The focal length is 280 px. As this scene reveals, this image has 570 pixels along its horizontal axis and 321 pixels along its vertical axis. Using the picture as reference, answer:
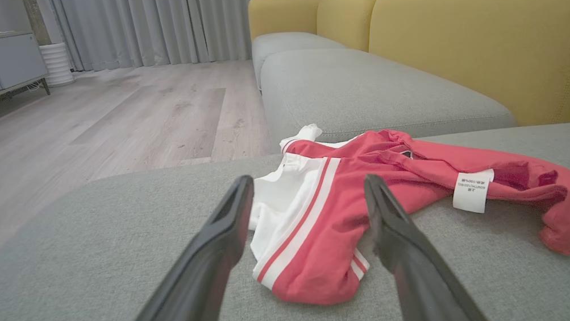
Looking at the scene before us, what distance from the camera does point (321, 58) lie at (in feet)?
3.65

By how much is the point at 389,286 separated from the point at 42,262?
0.30 metres

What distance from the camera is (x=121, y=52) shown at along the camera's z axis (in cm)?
318.6

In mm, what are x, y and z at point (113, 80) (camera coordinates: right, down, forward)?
(-1586, -744, 2688)

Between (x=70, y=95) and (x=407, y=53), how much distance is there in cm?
249.4

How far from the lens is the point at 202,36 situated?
322.6 cm

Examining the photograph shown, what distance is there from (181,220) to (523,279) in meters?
0.30

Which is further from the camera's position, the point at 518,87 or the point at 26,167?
the point at 26,167

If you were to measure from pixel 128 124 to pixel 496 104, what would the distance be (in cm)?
171.2

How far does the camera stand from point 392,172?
0.28 meters

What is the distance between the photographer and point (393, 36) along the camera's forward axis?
48.32 inches

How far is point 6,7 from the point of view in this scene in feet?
7.53

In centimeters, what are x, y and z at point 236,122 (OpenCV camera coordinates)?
(-26.0, -20.9, 154.8)

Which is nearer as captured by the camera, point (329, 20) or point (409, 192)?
point (409, 192)

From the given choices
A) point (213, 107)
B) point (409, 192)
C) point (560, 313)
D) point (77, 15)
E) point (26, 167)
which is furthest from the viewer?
point (77, 15)

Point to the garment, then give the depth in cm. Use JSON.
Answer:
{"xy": [411, 186], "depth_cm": 26.6}

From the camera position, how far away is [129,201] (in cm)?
32.6

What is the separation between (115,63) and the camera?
10.575 feet
